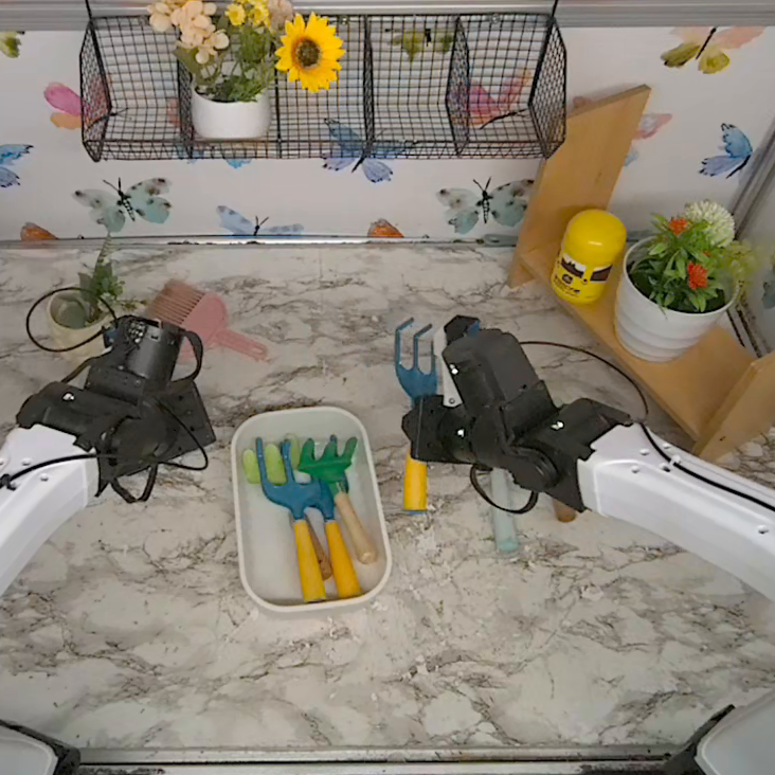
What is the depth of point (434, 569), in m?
0.914
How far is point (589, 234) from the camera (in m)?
1.001
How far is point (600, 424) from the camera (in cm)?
63.1
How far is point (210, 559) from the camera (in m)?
0.920
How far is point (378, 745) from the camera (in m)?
0.804
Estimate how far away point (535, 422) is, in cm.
67.6
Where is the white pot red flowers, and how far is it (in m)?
(678, 278), 0.885 m
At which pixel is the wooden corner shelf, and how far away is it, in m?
(708, 391), 0.966 m
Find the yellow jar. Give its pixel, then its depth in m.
(594, 238), 0.995 m
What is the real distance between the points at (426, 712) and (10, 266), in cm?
85.4
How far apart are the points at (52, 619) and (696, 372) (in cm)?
82.5
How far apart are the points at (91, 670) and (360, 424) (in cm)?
39.9
